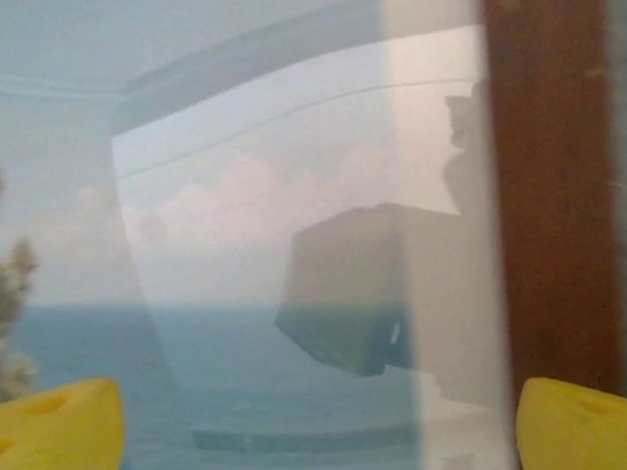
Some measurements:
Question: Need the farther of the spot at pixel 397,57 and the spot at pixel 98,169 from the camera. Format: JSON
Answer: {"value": "spot at pixel 98,169"}

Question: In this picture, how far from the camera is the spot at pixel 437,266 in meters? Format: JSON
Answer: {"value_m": 0.122}

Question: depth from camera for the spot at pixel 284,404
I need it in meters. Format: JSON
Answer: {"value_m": 0.140}

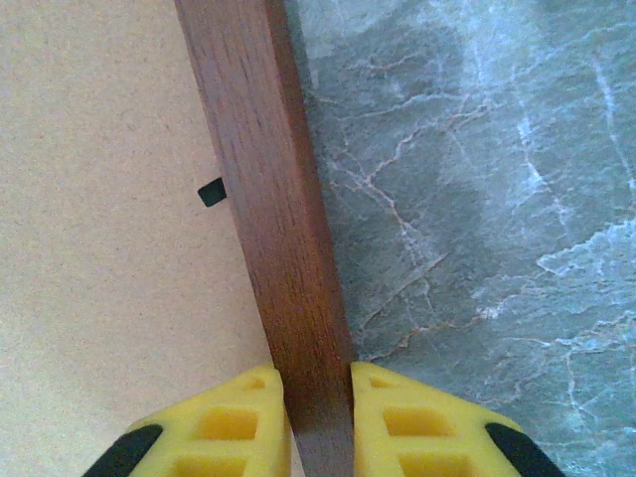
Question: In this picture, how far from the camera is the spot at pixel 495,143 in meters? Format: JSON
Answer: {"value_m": 0.077}

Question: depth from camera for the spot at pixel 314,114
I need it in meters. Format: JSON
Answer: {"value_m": 0.080}

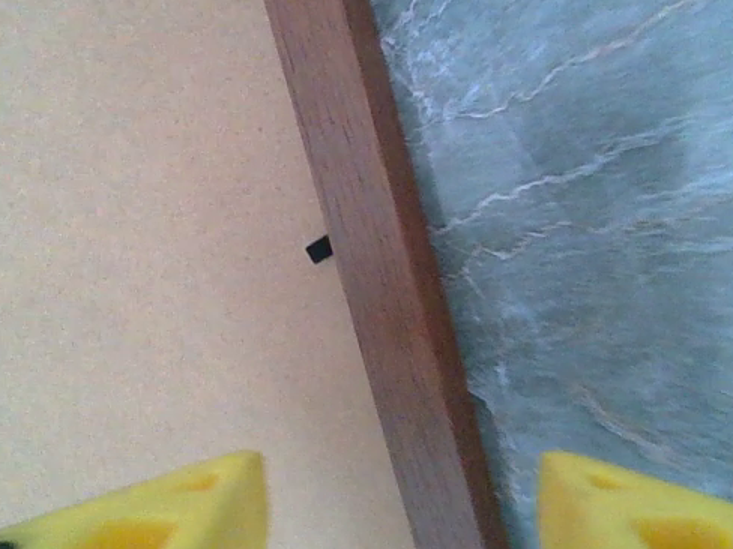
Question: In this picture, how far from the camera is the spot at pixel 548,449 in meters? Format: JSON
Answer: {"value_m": 0.124}

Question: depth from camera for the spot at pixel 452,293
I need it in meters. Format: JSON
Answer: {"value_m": 0.123}

